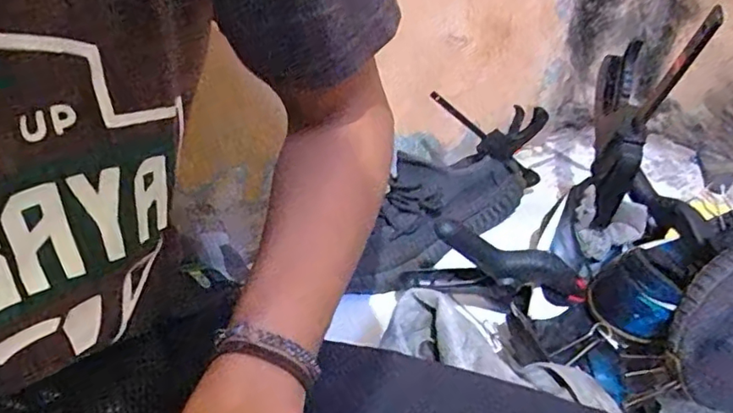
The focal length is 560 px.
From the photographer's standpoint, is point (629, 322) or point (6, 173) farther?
point (629, 322)

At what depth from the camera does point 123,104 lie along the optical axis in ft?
0.701

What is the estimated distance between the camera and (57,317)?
22.1 cm

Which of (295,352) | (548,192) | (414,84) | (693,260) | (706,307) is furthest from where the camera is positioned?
(548,192)

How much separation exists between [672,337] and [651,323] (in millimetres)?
30

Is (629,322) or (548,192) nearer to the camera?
(629,322)

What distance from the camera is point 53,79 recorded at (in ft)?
0.620

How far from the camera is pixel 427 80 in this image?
26.14 inches

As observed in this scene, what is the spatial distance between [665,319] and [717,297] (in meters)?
0.048

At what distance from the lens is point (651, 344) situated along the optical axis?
0.475m

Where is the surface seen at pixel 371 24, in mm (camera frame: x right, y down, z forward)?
(3, -105, 325)

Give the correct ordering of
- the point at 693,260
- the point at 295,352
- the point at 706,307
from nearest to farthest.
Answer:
the point at 295,352 → the point at 706,307 → the point at 693,260

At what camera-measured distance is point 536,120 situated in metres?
0.651

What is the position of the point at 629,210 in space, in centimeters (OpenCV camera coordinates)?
(25.8, 0.4, 55.2)

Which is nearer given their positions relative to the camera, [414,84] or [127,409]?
[127,409]

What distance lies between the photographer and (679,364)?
1.432 ft

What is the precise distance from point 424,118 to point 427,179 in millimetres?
101

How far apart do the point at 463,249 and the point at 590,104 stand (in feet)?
1.415

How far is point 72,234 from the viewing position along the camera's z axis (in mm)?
215

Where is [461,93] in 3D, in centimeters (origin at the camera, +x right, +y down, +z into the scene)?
(11.5, -13.7, 68.2)

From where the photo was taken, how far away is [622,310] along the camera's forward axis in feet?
1.644

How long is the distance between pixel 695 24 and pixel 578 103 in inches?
6.71

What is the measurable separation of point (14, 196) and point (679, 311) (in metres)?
0.472
